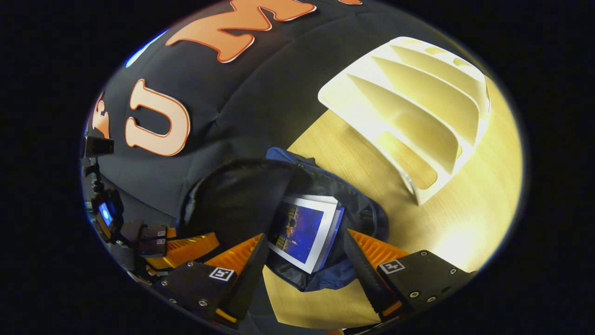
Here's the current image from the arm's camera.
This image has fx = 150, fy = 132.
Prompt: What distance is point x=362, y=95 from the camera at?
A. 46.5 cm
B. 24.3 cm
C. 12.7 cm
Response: B. 24.3 cm

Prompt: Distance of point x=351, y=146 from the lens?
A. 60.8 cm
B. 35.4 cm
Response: B. 35.4 cm

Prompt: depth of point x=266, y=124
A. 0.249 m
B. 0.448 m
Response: B. 0.448 m

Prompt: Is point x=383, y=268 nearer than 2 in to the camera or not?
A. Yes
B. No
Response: B. No

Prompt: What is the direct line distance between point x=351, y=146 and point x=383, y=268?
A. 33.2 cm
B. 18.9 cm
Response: A. 33.2 cm

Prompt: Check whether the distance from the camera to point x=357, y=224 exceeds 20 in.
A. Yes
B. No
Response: B. No

